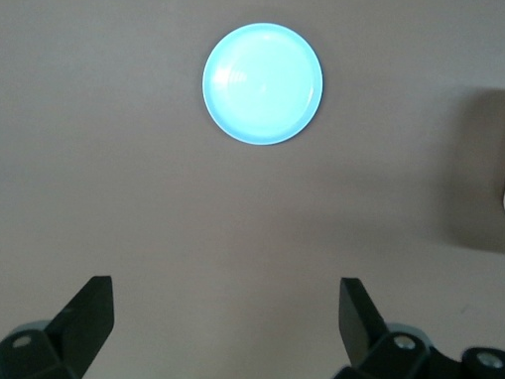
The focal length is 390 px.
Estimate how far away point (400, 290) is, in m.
0.635
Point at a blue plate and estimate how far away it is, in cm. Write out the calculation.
Pixel: (263, 84)
Edges: (262, 23), (262, 145)
Size in pixels = 145 - 23 = 122 px
Actual size ≈ 18.8 cm
Depth = focal length × actual size / size in pixels = 390 × 18.8 / 122 = 60.1 cm
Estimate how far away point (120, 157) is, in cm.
63.9
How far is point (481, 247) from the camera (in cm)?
61.9
